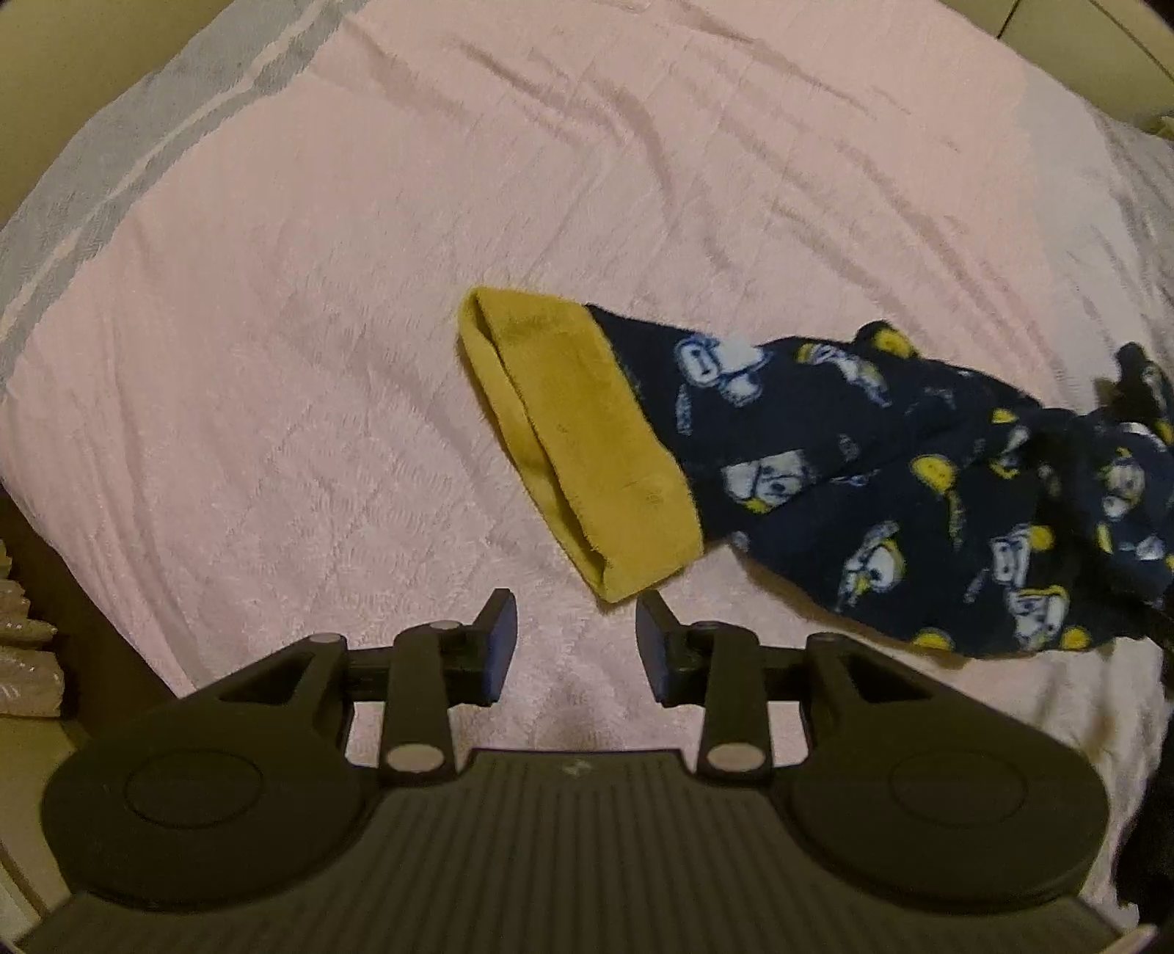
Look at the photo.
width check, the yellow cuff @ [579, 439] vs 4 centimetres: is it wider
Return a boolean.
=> True
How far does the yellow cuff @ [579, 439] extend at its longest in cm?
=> 17.6 centimetres
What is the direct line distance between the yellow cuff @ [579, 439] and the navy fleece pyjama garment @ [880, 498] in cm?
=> 16.5 centimetres
